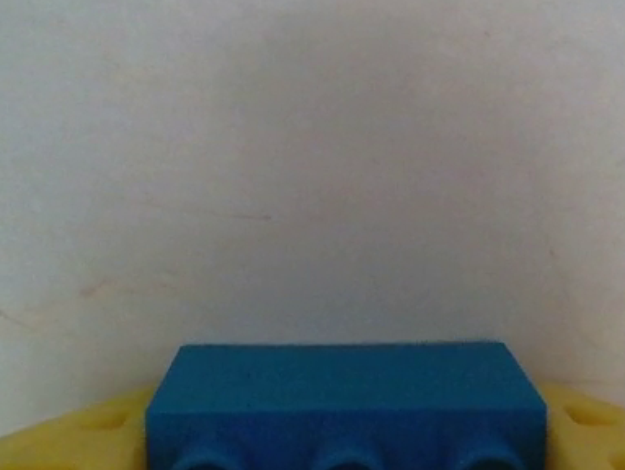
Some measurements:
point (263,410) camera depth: 7.7 cm
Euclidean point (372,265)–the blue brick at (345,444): 2.7 cm
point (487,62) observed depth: 8.6 cm
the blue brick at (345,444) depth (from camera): 7.5 cm
